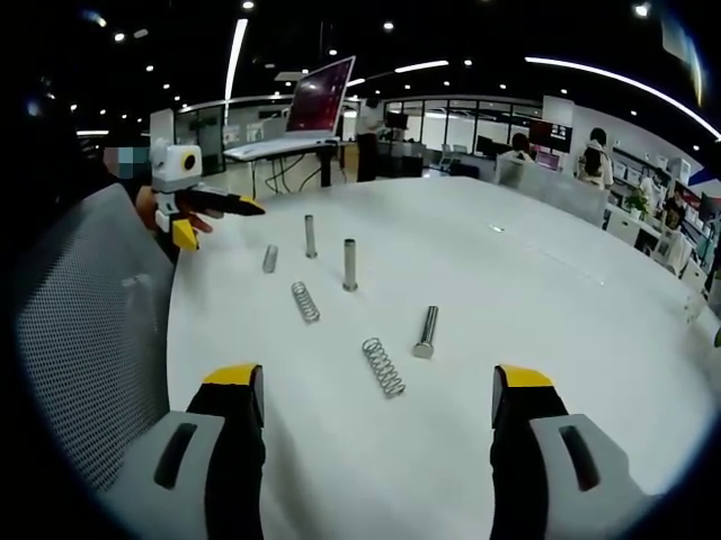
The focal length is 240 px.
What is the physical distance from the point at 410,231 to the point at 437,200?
27.7cm

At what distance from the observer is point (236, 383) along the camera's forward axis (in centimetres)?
7.3

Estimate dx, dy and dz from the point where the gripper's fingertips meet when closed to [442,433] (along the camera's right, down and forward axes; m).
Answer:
(0.044, 0.052, 0.000)

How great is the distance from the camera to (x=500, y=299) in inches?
10.08

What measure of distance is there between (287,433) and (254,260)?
10.17 inches

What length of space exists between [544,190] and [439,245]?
99.5 cm

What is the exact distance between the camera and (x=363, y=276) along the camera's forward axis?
29.5cm

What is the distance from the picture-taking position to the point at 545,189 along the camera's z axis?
913mm

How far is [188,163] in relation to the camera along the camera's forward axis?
23.0 cm

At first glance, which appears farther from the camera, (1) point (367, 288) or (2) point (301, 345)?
(1) point (367, 288)

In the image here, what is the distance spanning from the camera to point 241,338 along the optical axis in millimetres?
193

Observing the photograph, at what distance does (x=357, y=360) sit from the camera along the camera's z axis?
0.603 ft

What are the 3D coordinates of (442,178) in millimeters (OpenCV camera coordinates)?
(339, -409, 1034)

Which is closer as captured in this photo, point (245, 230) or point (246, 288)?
point (246, 288)

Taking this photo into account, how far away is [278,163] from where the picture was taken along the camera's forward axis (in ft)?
2.865

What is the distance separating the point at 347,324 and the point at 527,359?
0.585 feet

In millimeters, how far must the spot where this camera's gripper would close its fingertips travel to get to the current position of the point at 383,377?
51

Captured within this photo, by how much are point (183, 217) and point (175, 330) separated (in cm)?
12.4

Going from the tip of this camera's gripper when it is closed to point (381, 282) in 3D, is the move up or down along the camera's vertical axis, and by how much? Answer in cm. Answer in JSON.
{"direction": "up", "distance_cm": 4.1}

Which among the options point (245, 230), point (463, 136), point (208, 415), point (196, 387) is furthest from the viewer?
point (463, 136)

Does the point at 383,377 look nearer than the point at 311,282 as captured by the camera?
Yes

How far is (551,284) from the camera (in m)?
0.287

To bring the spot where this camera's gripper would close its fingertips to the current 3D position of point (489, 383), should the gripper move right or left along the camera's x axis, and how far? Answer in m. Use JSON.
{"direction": "right", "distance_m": 0.093}

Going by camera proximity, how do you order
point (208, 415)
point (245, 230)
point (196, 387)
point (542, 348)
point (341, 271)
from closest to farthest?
point (208, 415) < point (196, 387) < point (542, 348) < point (341, 271) < point (245, 230)

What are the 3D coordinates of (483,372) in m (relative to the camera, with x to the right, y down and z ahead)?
(0.095, 0.090, 0.169)

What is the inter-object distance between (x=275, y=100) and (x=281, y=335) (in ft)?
20.638

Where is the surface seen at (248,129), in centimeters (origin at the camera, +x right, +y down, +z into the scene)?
(-281.1, -313.4, 434.5)
